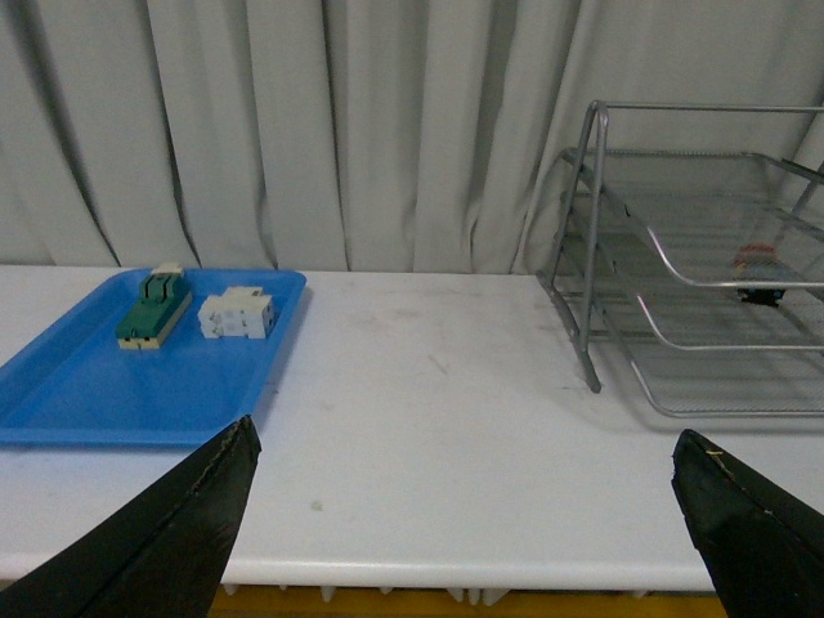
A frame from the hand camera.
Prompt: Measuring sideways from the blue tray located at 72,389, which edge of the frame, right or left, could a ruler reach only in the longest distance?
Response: right

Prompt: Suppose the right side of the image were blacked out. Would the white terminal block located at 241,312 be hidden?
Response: no

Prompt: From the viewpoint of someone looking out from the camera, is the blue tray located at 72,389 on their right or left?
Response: left

